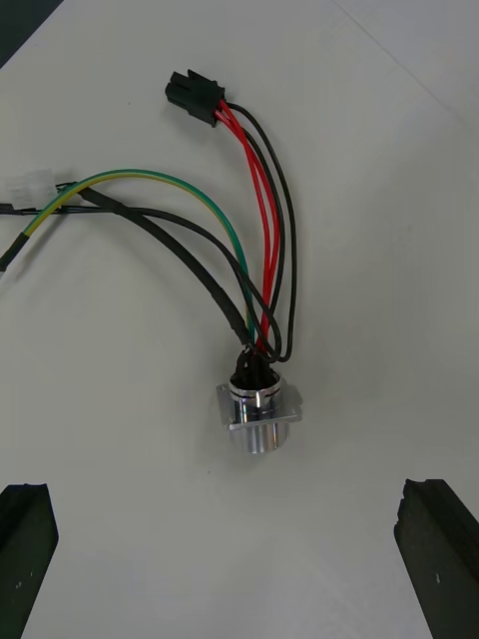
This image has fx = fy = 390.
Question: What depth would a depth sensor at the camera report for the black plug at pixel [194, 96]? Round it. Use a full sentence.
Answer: Measured from the camera, the black plug at pixel [194, 96] is 17 cm away.

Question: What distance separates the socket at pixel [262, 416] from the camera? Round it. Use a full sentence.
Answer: Judging by eye, the socket at pixel [262, 416] is 16 cm from the camera.

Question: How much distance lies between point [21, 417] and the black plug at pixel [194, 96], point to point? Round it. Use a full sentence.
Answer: The actual distance between point [21, 417] and the black plug at pixel [194, 96] is close to 17 cm.

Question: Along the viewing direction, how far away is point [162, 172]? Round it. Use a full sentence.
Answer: The range from the camera to point [162, 172] is 18 cm.

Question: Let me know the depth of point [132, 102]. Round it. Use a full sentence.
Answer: Along the camera's viewing axis, point [132, 102] is 18 cm out.

